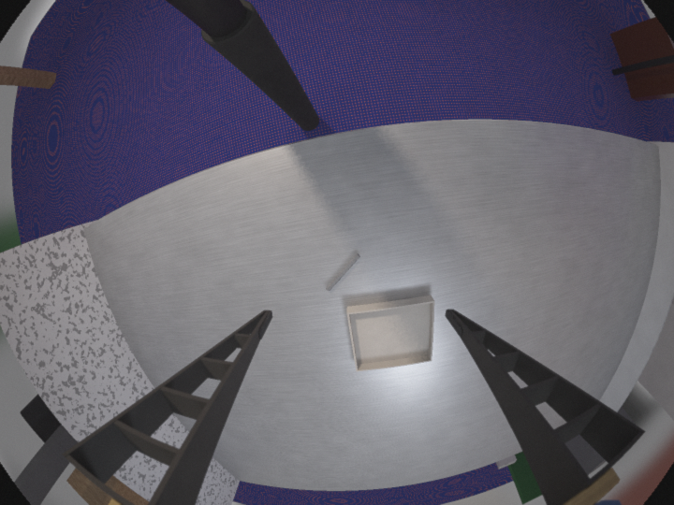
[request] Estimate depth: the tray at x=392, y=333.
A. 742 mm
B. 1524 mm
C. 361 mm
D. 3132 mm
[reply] C
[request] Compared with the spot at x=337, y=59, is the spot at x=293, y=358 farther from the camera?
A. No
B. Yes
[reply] A
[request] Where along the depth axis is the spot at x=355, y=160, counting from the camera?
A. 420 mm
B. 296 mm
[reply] B
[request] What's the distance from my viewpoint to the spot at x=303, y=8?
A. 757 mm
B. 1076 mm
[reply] A
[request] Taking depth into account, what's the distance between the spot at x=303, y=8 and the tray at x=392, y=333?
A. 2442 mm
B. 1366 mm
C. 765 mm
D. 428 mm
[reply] B
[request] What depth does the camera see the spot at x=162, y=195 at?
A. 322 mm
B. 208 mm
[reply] A
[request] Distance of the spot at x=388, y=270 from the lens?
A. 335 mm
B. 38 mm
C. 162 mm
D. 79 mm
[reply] A
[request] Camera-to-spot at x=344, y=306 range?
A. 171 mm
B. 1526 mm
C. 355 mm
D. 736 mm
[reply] C
